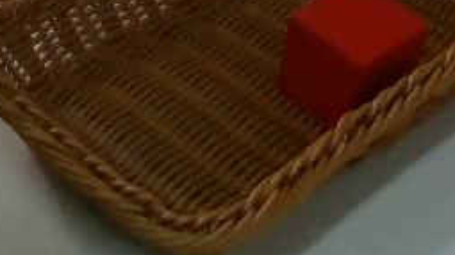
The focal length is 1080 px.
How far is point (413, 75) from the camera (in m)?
0.50
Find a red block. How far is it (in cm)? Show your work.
Position in the image: (354, 40)
Edge pixels: (284, 90), (403, 4)
Span in the image = √((403 − 284)² + (90 − 4)²) = 147 px
True span ≈ 7.0 cm
Depth = focal length × true span / span in the image = 1080 × 7.0 / 147 = 51.4 cm
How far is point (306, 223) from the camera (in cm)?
52.2
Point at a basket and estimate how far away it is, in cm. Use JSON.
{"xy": [127, 61], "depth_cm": 58.8}
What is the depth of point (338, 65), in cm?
51.2
